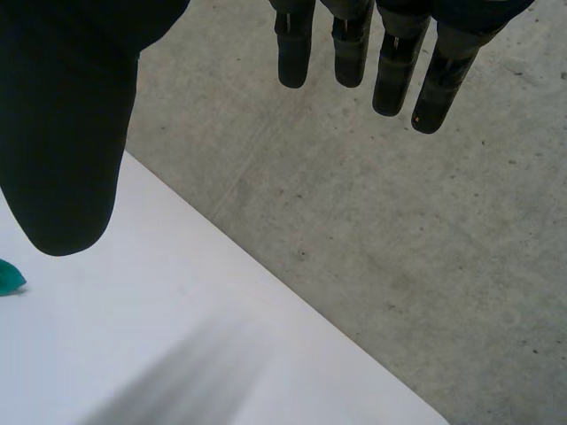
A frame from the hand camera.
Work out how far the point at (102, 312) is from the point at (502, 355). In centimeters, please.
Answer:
It comes to 67 cm.
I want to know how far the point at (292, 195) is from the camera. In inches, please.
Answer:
28 in or so.
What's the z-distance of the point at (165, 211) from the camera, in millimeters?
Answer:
Approximately 685 mm.
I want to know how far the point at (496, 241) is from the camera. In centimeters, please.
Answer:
61 cm from the camera.
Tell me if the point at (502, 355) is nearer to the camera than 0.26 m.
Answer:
no
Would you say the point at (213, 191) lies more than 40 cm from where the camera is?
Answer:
yes
